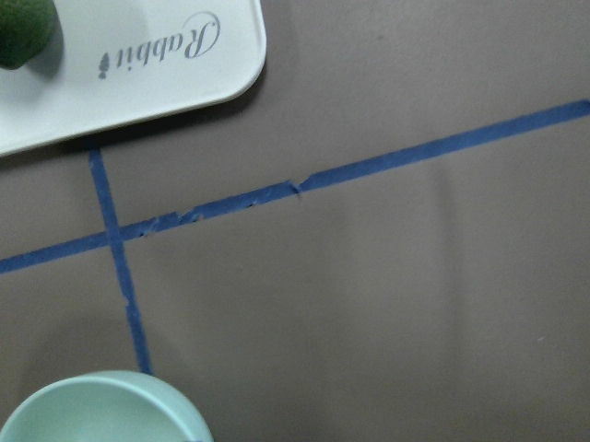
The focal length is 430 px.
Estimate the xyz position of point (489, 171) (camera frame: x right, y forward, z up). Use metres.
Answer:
(0.116, 0.256, 0.029)

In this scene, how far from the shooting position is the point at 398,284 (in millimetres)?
263

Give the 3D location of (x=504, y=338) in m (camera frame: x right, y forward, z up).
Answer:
(0.125, 0.256, -0.071)

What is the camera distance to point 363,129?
264mm

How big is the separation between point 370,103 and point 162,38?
13.9 cm

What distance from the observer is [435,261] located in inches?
10.24

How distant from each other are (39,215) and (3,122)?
0.067m

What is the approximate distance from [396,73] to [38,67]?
235 mm

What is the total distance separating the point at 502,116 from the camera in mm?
254

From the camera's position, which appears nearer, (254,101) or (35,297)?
(254,101)

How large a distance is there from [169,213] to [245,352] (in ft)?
0.340

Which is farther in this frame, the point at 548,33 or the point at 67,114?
the point at 67,114

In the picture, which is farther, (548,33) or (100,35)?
(100,35)

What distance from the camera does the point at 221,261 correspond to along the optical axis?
0.276 m

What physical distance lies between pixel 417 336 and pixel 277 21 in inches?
8.47

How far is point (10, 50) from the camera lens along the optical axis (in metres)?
0.256

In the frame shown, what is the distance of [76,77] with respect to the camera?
0.281 m

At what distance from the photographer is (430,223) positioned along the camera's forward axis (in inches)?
10.24

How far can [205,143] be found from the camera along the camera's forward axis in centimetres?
27.6

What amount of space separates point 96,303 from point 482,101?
11.01 inches

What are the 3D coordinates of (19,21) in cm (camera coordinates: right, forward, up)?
(-16.5, 25.3, 11.8)
